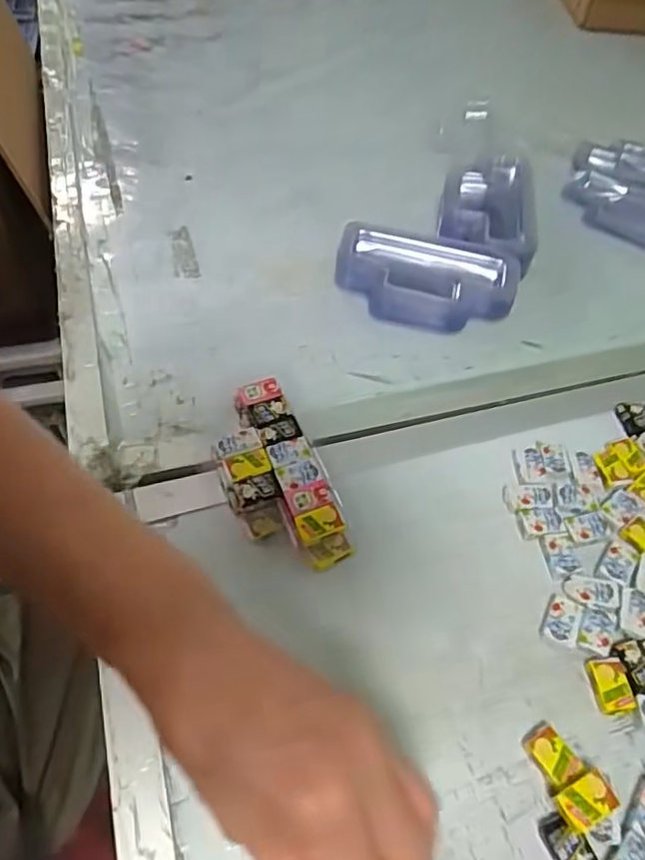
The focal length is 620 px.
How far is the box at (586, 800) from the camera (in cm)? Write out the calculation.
Endpoints: (564, 819), (610, 785)
Physical size ≈ 2.6 cm
Size in pixels = √((610 − 564)² + (819 − 785)²) = 57 px
Depth = focal length × physical size ÷ size in pixels = 620 × 2.6 ÷ 57 = 28.3 cm
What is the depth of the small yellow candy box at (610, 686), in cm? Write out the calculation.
Endpoints: (600, 658), (620, 715)
Physical size ≈ 3.1 cm
Size in pixels = √((620 − 600)² + (715 − 658)²) = 60 px
Depth = focal length × physical size ÷ size in pixels = 620 × 3.1 ÷ 60 = 32.0 cm
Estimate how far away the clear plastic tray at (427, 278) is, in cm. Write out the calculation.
Endpoints: (335, 265), (515, 300)
Physical size ≈ 14.4 cm
Size in pixels = √((515 − 335)² + (300 − 265)²) = 183 px
Depth = focal length × physical size ÷ size in pixels = 620 × 14.4 ÷ 183 = 48.8 cm
